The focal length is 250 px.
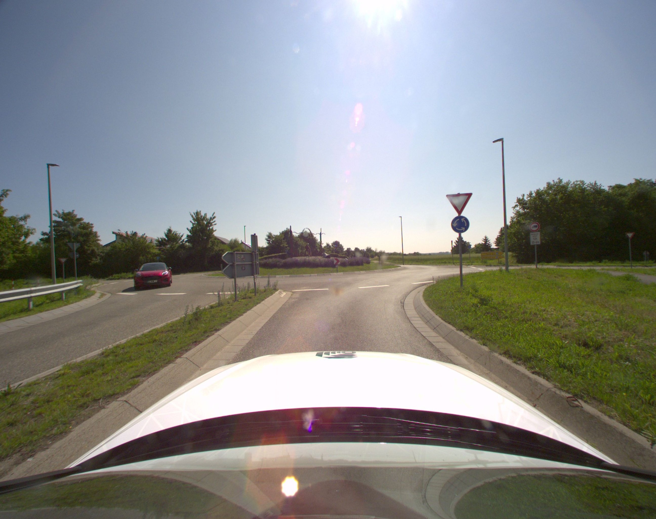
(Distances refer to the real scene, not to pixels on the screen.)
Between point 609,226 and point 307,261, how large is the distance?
49754 millimetres

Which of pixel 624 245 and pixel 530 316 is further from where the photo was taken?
pixel 624 245

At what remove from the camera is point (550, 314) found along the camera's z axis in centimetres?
490

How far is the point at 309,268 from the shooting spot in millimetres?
21435

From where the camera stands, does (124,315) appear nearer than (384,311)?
No

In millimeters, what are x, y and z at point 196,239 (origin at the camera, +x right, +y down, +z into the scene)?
(-23547, -3202, 42416)

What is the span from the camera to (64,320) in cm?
695

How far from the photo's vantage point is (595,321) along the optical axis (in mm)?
4366

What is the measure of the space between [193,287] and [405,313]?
39.3ft

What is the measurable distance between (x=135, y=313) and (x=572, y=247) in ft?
176

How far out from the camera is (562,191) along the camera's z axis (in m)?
37.9

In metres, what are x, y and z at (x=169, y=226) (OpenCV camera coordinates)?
(-28.32, -5.42, 42.69)

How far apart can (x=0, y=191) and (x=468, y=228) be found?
34180 mm

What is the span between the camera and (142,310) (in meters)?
7.78

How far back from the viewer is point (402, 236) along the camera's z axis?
42.2 meters

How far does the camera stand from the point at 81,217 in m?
40.9

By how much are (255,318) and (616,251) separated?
59639 mm

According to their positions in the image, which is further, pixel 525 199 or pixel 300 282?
pixel 525 199

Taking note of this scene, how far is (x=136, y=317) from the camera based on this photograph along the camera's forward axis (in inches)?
270

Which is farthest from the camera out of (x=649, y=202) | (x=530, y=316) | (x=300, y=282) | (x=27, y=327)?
(x=649, y=202)

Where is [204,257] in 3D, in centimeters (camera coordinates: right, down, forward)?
(-2394, -20, 4599)

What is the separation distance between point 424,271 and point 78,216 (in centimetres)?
5413

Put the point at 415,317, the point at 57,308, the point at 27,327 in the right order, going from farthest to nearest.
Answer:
1. the point at 57,308
2. the point at 27,327
3. the point at 415,317
